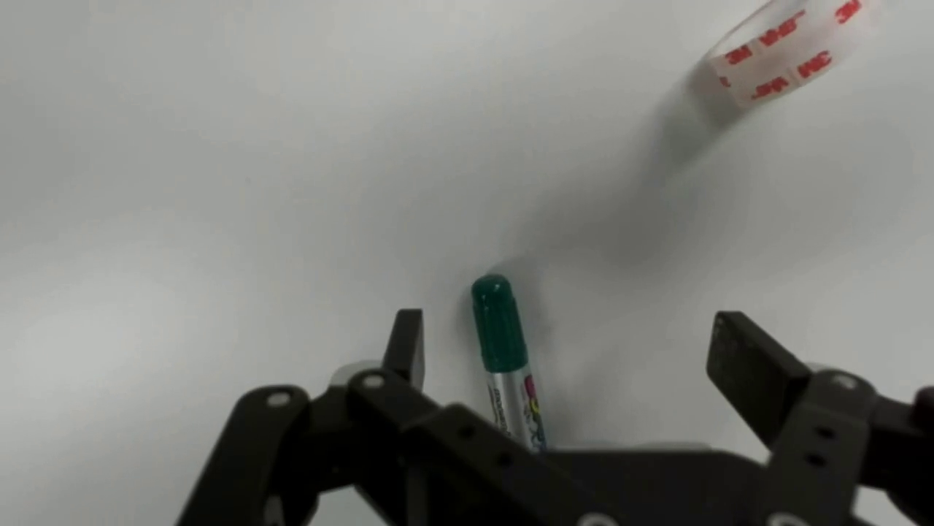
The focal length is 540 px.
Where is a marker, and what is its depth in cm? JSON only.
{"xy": [511, 384], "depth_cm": 19.7}
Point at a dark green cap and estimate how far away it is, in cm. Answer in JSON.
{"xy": [504, 351], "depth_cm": 19.5}
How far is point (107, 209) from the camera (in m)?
0.197
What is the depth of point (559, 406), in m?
0.216
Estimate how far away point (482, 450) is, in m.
0.087
